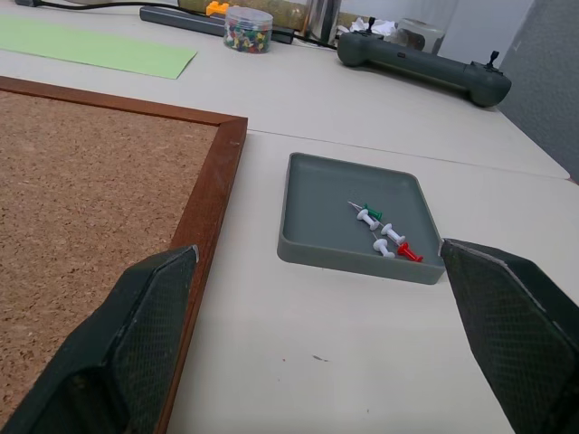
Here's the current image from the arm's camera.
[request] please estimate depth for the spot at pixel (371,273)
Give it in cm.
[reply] approx. 18.8 cm
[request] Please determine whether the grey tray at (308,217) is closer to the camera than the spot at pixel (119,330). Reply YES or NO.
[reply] NO
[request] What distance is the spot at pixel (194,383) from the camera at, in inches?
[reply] approx. 4.9 in
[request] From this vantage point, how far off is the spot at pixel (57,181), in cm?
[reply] approx. 18.6 cm
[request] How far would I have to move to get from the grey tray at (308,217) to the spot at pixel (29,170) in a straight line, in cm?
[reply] approx. 15.6 cm
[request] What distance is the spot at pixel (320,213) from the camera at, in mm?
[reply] approx. 213 mm
